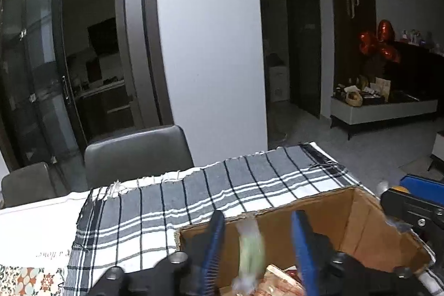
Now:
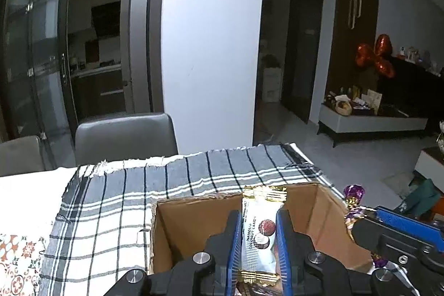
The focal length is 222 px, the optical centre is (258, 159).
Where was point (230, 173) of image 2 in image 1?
[252, 181]
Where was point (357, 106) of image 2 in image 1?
[367, 95]
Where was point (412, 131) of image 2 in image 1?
[424, 115]
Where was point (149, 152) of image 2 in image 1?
[164, 167]
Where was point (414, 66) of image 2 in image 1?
[418, 48]
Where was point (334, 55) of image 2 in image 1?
[338, 47]
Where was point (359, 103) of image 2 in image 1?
[369, 92]
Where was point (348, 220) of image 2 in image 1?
moved
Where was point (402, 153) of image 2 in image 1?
[417, 138]
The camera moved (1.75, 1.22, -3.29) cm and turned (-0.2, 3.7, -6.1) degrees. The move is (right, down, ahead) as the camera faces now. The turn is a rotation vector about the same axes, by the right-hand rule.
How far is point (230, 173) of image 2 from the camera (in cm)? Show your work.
Match in image 1: (252, 181)
Lens distortion: small
Corrected for the turn = (252, 181) rotated by (0.2, -3.7, 6.1) degrees = (235, 179)
Shift in y = 179 − 173 = 6 px, too small to triangulate
Depth by eye ≈ 57.8 cm
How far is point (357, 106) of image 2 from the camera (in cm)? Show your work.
Match in image 1: (367, 95)
Lens distortion: too large to triangulate
Depth by eye ≈ 223.9 cm
